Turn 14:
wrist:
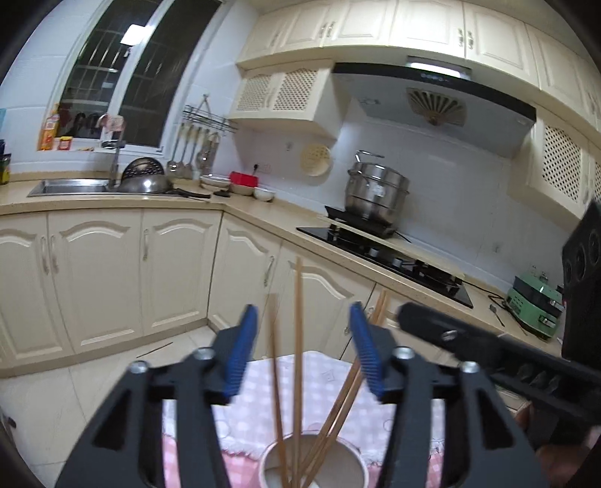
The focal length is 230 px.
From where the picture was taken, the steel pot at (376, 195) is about 36.3 inches away.
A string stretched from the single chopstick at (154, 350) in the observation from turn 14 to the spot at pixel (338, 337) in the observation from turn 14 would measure 38.1 inches.
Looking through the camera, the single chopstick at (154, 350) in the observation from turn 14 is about 38.4 inches away.
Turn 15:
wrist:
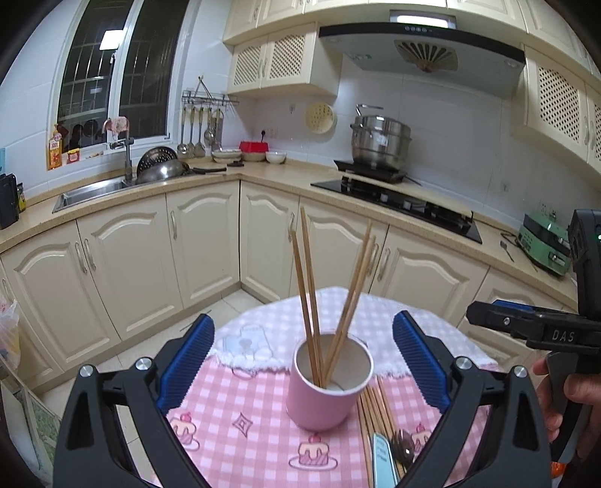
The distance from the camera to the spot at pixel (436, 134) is 39.6 inches.
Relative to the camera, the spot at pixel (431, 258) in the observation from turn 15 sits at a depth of 28.7 inches.
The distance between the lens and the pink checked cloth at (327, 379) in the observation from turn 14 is 13.2 inches.
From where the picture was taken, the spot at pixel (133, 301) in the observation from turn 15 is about 34.6 inches away.
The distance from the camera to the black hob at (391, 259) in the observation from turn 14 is 32.1 inches.
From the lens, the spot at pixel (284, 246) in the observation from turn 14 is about 36.8 inches away.
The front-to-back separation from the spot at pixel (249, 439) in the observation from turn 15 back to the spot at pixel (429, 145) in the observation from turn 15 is 33.7 inches.
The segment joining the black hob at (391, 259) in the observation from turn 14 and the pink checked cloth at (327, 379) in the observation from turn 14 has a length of 23.2 inches.
